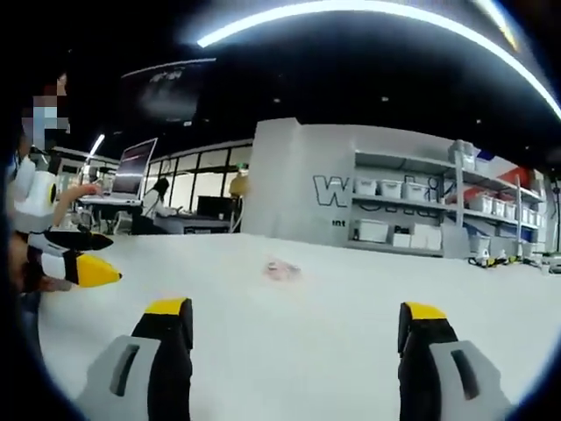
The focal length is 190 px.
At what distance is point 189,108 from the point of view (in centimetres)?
51.2

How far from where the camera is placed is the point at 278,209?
287.0 centimetres

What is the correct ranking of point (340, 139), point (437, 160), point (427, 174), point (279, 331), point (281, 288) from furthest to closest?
point (340, 139) → point (427, 174) → point (437, 160) → point (281, 288) → point (279, 331)

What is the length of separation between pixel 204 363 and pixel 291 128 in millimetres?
3197

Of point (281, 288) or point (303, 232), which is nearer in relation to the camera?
point (281, 288)

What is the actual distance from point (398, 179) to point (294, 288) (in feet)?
9.37

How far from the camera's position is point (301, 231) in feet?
9.72

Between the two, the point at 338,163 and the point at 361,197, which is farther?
the point at 338,163

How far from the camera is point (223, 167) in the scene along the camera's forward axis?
384.0cm

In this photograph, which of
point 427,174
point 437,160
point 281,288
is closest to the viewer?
point 281,288

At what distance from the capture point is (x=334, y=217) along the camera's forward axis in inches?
112.53

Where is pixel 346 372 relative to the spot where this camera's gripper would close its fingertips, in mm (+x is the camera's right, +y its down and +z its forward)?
(39, 84, -8)

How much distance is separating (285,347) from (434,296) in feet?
1.17

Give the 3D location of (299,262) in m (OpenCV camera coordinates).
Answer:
(0.026, 0.141, 0.583)

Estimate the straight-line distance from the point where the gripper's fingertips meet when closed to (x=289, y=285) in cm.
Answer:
24.4

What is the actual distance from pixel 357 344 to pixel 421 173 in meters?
3.10

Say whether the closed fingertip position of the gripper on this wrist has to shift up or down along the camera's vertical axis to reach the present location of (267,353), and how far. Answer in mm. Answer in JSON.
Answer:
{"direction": "down", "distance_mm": 76}

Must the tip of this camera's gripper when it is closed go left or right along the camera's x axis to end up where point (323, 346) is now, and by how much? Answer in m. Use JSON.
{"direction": "right", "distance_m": 0.024}

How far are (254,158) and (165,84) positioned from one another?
255.1 cm

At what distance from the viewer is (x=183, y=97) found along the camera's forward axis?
0.50m

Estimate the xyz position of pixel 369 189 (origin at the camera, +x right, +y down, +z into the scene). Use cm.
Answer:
(104.5, -39.5, 231.9)

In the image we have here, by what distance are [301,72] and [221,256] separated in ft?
8.49

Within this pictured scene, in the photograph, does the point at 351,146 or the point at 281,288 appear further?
the point at 351,146

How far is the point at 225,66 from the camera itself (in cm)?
179.3

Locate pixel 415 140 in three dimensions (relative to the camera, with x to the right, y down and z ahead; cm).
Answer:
(210.8, -131.6, 243.1)

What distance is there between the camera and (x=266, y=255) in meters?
0.63

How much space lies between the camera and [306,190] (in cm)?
298.9
